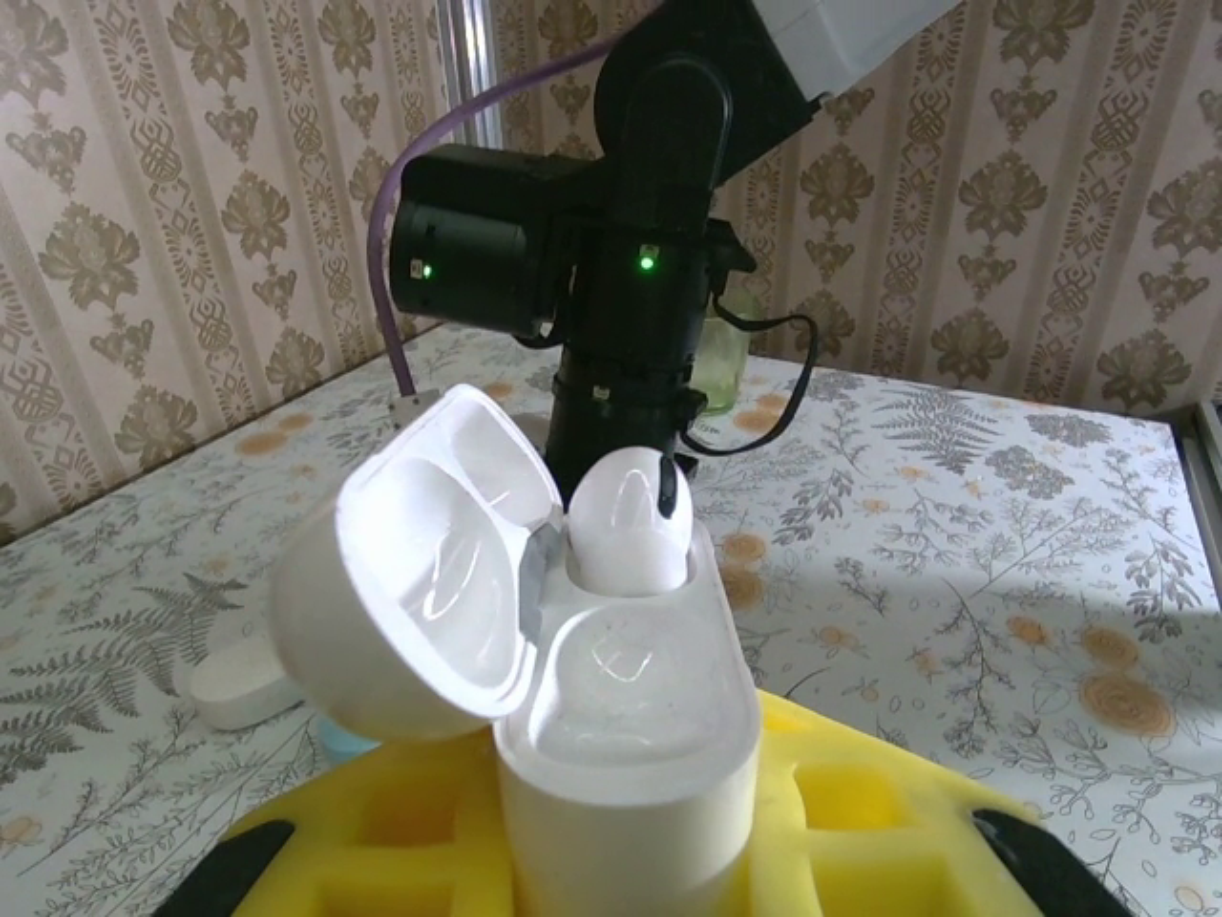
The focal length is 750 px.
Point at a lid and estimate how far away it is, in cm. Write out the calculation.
Pixel: (434, 543)
Opposite edges: (347, 482), (524, 695)
Apparent size = √((524 - 347)² + (695 - 482)²) = 277 px
True size ≈ 2.5 cm
Distance = focal length · true size / apparent size = 750 · 2.5 / 277 = 6.8 cm
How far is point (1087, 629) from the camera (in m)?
0.402
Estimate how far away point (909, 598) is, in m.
0.427
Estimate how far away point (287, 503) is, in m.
0.532
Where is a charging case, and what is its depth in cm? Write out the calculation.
Pixel: (434, 619)
Opposite edges: (359, 468), (744, 846)
Apparent size = √((744 - 359)² + (846 - 468)²) = 540 px
True size ≈ 4.6 cm
Distance = focal length · true size / apparent size = 750 · 4.6 / 540 = 6.4 cm
